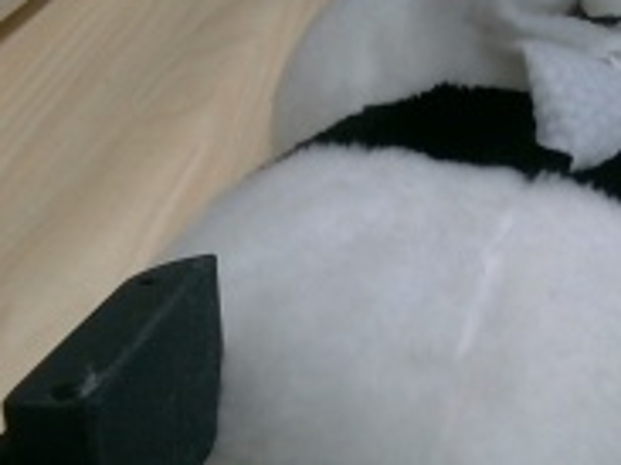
[request] What's the depth of point <585, 392> in this frame? Give it in inches. Number only.
[reply] 3.6
[request] Between point <500, 35> and point <398, 317>, which is further from where the shot was taken?
[reply] point <500, 35>
[request] Along the viewing direction, how far away is point <39, 137>? Give it in inches. Number only.
[reply] 11.4
[request] How far into the scene is point <453, 412>, counting from the camera? Give it in inches. Number only.
[reply] 3.6
